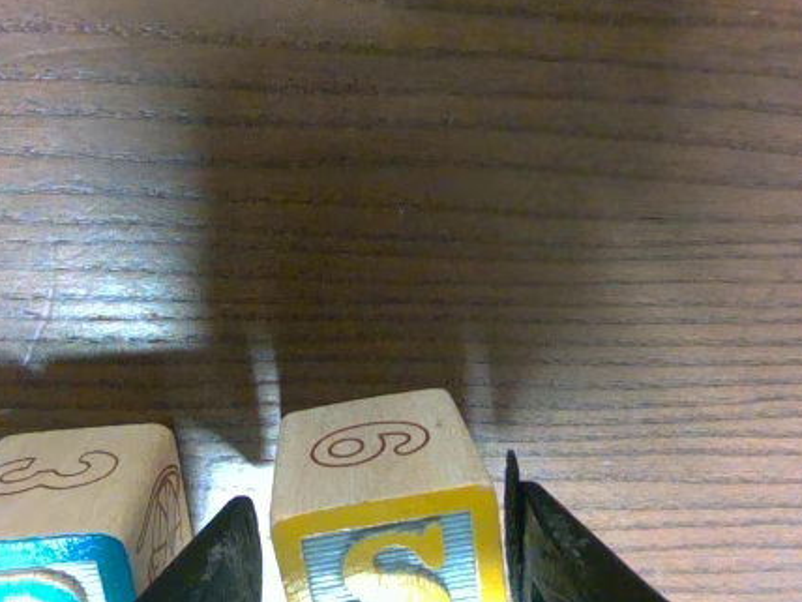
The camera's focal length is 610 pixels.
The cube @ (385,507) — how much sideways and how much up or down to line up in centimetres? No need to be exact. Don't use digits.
Right: zero centimetres / up: two centimetres
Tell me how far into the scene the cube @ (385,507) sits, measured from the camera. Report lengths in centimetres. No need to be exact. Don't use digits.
Eight centimetres
